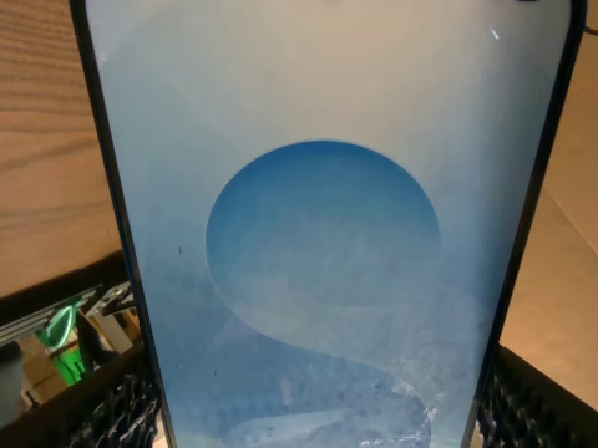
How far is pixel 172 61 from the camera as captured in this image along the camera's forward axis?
6.2 centimetres

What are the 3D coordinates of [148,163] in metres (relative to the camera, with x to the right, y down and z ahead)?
(-0.025, -0.010, 0.068)

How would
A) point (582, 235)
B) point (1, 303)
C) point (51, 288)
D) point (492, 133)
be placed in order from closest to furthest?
point (492, 133) < point (1, 303) < point (51, 288) < point (582, 235)

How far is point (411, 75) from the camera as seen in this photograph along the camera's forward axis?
0.201ft

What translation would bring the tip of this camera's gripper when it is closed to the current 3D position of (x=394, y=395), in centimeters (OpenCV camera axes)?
(1.5, 0.3, -0.9)

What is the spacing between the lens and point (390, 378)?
8.4 centimetres

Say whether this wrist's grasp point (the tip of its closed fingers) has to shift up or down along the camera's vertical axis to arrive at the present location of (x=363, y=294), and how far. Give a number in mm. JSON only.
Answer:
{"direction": "up", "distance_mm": 20}

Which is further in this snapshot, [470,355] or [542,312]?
[542,312]

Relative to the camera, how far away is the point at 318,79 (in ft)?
0.204

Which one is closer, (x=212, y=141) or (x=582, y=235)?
(x=212, y=141)

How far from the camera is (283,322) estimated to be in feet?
0.261

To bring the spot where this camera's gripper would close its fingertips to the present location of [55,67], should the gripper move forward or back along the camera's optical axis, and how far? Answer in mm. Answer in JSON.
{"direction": "forward", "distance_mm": 65}

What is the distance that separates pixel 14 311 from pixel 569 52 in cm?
40.8

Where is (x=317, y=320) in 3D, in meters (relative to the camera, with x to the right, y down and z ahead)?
(0.004, 0.019, 0.079)

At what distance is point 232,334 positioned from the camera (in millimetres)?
80

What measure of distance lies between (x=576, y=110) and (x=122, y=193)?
2.832 feet

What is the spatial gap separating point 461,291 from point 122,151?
0.065 meters

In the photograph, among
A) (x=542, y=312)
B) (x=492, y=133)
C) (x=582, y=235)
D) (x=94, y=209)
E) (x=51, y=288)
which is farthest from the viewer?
(x=542, y=312)

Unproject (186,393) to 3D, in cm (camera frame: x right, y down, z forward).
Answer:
(-2.4, 3.6, 8.6)

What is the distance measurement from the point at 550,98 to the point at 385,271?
4.0cm

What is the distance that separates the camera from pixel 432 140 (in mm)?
65

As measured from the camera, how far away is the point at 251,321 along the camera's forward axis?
0.260 feet

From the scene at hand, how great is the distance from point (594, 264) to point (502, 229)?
86.0 cm

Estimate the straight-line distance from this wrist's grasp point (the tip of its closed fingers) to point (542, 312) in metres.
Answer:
0.880

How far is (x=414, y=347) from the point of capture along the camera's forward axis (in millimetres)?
81

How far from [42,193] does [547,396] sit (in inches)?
10.03

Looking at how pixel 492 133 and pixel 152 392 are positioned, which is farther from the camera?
pixel 152 392
